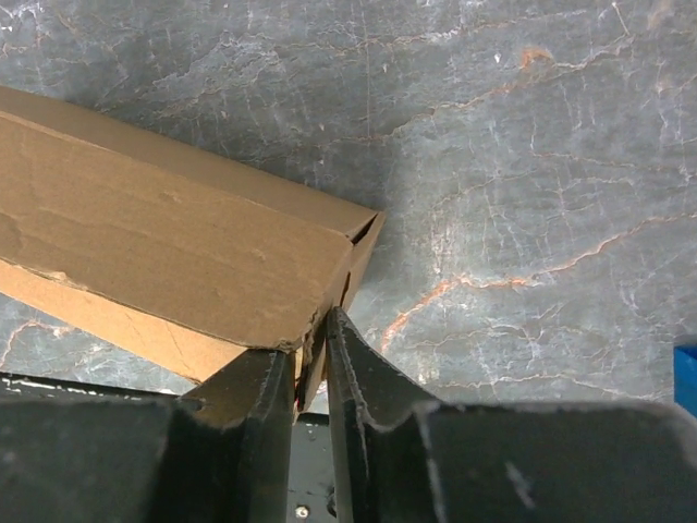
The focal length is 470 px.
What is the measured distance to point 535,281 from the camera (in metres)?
0.34

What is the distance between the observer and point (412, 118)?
32.5 cm

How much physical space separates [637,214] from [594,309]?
0.07m

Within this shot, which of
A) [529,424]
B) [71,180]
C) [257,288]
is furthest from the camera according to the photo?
[71,180]

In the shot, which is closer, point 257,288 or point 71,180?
point 257,288

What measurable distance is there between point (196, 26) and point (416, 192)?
0.20 m

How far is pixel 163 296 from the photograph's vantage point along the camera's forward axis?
139 millimetres

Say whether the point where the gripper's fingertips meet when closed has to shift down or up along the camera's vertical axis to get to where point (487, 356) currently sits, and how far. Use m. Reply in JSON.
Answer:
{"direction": "down", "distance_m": 0.052}

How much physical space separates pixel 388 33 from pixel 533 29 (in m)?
0.09

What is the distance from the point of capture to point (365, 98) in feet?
1.07

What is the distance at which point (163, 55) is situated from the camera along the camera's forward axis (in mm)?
335

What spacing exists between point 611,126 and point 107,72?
0.36 m

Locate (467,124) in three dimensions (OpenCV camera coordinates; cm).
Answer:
(7.9, -9.2, 32.2)

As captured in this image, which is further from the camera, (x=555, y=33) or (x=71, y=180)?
(x=555, y=33)

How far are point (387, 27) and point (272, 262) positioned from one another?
23.4cm

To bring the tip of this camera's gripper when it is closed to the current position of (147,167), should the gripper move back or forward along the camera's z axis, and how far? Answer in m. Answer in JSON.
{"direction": "forward", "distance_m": 0.024}

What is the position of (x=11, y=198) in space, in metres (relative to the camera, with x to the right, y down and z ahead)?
(-0.118, -0.022, 0.156)

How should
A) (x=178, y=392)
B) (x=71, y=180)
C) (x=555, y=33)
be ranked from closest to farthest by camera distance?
(x=71, y=180) → (x=555, y=33) → (x=178, y=392)

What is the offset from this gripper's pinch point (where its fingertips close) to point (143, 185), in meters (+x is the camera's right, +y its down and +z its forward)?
(-0.063, -0.045, 0.019)

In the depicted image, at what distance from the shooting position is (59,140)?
0.17 meters

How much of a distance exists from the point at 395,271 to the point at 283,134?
128 millimetres

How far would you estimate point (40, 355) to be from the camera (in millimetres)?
388

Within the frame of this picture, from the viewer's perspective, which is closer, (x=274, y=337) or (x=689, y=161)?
(x=274, y=337)

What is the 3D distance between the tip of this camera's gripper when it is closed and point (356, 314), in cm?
20.4

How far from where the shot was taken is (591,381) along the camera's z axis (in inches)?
13.48

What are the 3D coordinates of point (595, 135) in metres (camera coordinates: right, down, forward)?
(0.159, -0.082, 0.316)

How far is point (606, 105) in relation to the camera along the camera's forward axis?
1.024 ft
